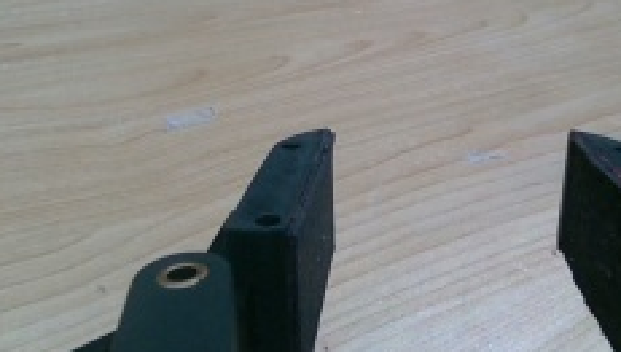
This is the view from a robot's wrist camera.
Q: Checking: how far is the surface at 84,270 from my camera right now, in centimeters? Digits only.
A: 19.1
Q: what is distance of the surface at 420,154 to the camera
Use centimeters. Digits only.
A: 24.0
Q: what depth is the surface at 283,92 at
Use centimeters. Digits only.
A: 27.7
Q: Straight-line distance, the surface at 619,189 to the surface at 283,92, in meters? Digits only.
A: 0.212
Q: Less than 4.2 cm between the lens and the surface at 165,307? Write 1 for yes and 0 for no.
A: 0
